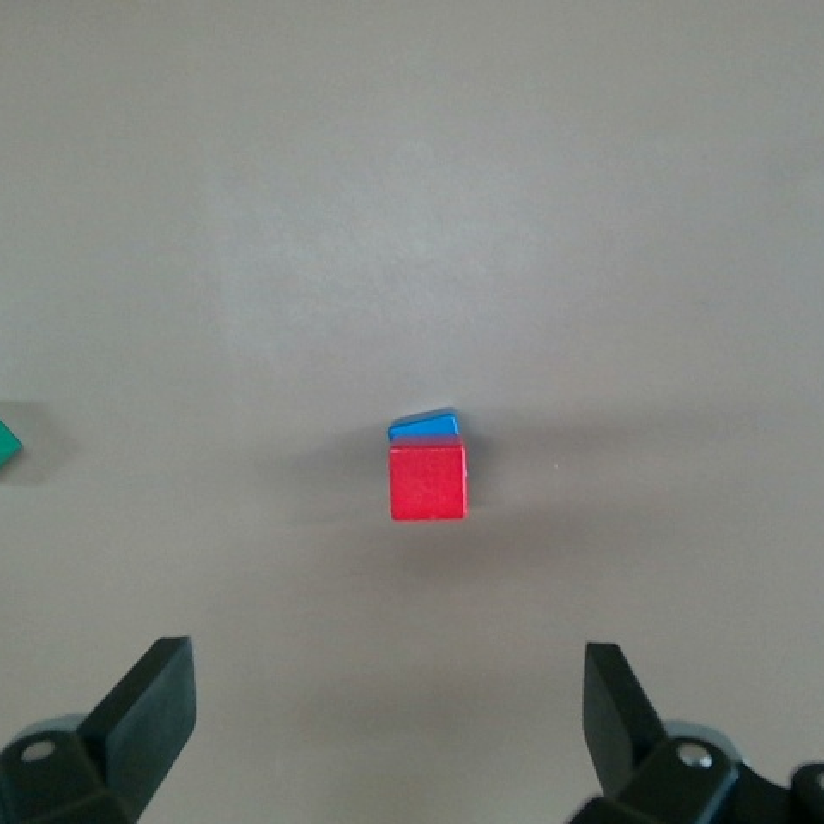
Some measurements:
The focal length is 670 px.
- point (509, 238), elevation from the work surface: 0.0 centimetres
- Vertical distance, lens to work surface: 51.9 centimetres
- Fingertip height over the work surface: 36.5 centimetres
